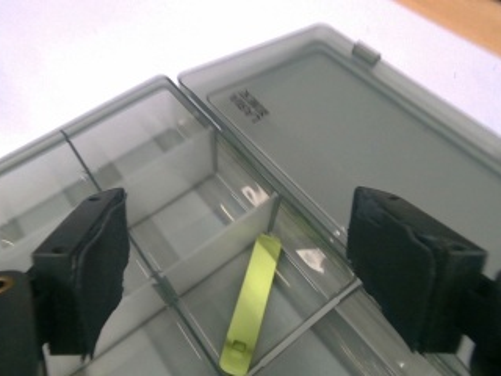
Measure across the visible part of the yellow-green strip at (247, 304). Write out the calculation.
Physical span ≈ 1.3 cm
Opposite edges: (237, 301), (264, 309)
Apparent span = √((264 − 237)² + (309 − 301)²) = 28 px
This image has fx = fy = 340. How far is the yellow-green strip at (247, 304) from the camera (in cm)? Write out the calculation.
Depth = focal length × physical span ÷ apparent span = 340 × 1.3 ÷ 28 = 15.8 cm
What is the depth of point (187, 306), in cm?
16.7
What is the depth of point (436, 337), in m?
0.068
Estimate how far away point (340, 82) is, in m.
0.234
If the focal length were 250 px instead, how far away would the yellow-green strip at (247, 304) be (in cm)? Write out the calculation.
Depth = focal length × physical span ÷ apparent span = 250 × 1.3 ÷ 28 = 11.6 cm
